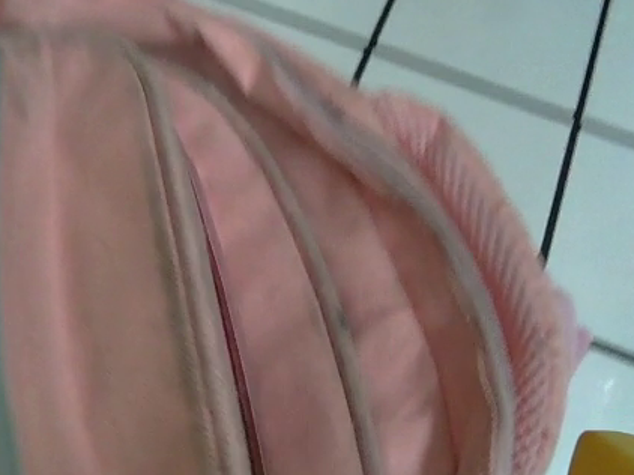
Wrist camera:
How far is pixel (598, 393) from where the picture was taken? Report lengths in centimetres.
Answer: 23.0
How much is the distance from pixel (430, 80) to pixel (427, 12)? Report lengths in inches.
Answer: 1.6
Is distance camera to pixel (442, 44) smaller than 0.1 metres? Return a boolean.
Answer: false
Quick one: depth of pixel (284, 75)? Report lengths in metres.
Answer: 0.193
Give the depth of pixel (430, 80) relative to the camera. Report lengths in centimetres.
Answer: 28.0
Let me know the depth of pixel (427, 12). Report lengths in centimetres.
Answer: 29.6
